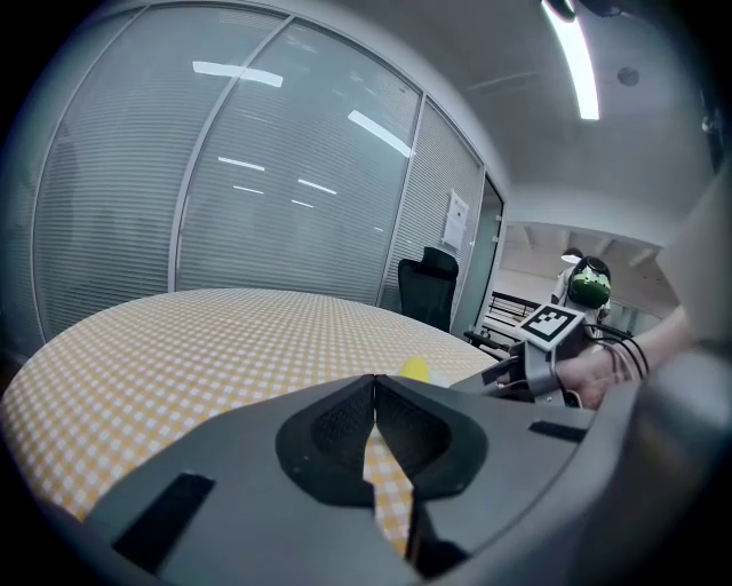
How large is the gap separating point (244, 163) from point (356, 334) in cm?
80.0

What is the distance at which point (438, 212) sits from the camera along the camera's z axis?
1.21m

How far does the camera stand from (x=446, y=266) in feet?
3.45

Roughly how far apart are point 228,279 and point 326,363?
64.2cm

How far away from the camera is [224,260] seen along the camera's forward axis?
1.939ft

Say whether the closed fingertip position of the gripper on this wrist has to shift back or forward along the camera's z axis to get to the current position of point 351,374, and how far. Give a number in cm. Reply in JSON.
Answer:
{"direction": "forward", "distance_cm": 15.2}

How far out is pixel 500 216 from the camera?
2045 mm

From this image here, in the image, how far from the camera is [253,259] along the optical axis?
0.66 meters

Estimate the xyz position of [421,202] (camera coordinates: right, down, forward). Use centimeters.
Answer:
(37.5, -62.5, 108.8)

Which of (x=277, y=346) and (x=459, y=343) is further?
(x=459, y=343)

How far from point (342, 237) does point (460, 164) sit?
53.32 inches

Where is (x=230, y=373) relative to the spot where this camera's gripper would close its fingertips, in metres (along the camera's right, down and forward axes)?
(-0.194, 0.057, 0.076)

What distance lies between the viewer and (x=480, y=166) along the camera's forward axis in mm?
1435

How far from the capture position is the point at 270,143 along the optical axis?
0.55 m

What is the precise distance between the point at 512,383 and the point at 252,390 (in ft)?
0.99

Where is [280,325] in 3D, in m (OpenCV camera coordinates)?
(-0.199, 0.077, 0.370)

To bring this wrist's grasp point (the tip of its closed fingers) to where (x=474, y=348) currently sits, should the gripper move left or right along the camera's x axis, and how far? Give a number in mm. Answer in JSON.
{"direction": "right", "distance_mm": 329}

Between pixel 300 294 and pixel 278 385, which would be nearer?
pixel 278 385

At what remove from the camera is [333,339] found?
36.9cm

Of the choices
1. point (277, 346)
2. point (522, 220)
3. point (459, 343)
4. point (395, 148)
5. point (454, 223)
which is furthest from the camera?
point (522, 220)

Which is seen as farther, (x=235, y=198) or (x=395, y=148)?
(x=395, y=148)

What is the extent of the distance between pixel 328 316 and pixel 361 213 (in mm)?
626

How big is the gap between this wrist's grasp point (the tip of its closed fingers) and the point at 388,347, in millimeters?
292

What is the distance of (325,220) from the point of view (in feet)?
2.57

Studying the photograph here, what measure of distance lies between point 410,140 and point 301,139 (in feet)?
2.37

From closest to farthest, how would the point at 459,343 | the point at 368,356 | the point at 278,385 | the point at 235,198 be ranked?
the point at 278,385
the point at 368,356
the point at 459,343
the point at 235,198

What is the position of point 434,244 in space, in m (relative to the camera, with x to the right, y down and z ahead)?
(0.520, -0.373, 1.270)
